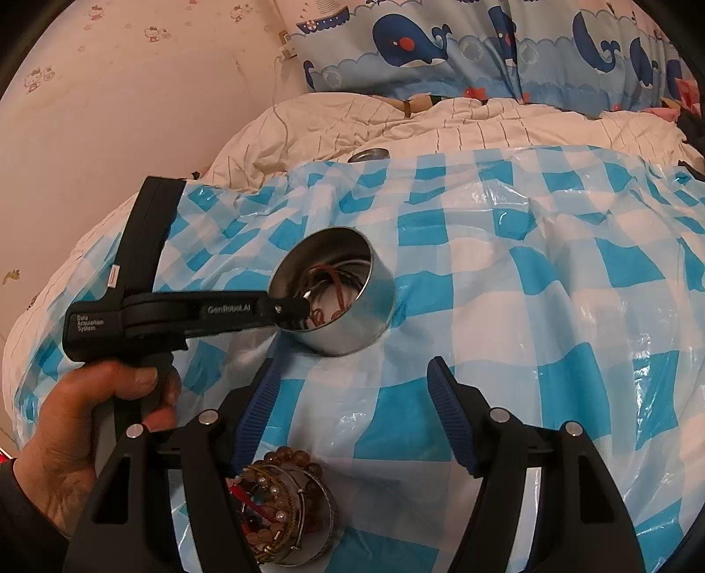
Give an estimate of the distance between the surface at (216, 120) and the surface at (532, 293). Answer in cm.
115.6 centimeters
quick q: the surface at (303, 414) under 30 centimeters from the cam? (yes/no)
yes
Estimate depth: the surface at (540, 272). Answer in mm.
168 millimeters
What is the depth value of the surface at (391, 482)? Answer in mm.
119 millimeters
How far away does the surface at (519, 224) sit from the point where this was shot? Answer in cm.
24.9 centimeters
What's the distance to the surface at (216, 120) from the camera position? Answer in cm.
80.4 centimeters
